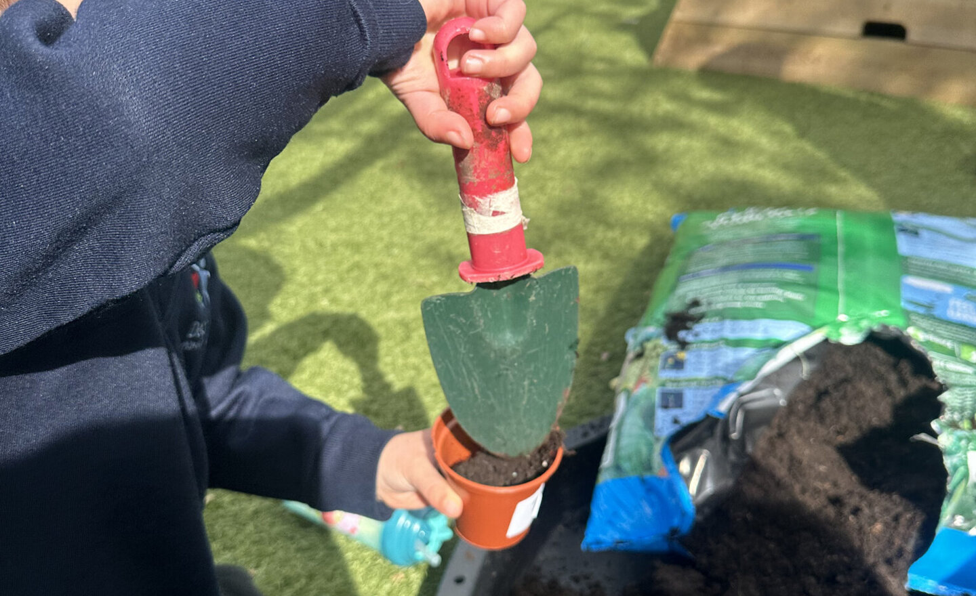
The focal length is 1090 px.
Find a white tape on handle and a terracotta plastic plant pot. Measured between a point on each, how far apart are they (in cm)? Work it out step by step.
White tape on handle: at (497, 207), depth: about 48.3 cm
Terracotta plastic plant pot: at (486, 500), depth: about 58.1 cm
Gap in the image plane: about 14.8 cm
Depth gap = 58.1 - 48.3 = 9.8 cm
Straight-line distance = sqrt(gap in the image plane^2 + depth gap^2) = sqrt(14.8^2 + 9.8^2) = 17.8 cm
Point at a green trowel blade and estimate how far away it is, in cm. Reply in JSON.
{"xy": [507, 357], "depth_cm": 55.1}
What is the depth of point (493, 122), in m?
0.463
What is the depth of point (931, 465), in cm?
76.6
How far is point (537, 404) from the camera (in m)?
0.575
